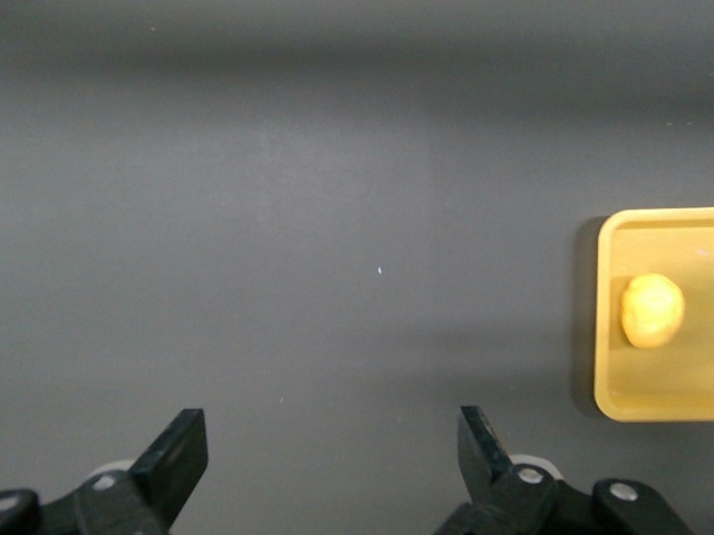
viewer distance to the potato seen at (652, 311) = 506 millimetres
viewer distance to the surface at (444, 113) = 535 millimetres
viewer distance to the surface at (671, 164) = 529 millimetres
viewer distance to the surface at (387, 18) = 528 millimetres
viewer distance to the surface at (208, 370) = 576 millimetres
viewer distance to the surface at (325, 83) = 538 millimetres
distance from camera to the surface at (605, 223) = 517 millimetres
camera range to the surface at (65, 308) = 577 millimetres
